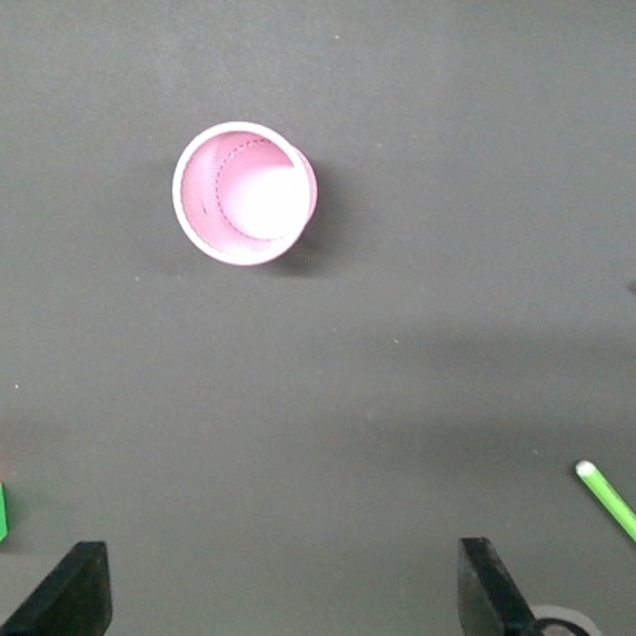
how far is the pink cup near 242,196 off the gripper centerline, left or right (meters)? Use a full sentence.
Lining my fingers up with the pink cup near 242,196 takes a sideways move of 0.055 meters left.
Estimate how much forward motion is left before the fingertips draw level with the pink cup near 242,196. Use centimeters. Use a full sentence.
Counting only the direction the gripper points, the pink cup near 242,196 is ahead of the jaw tips by 32.8 centimeters.
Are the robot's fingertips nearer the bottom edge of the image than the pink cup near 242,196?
Yes.
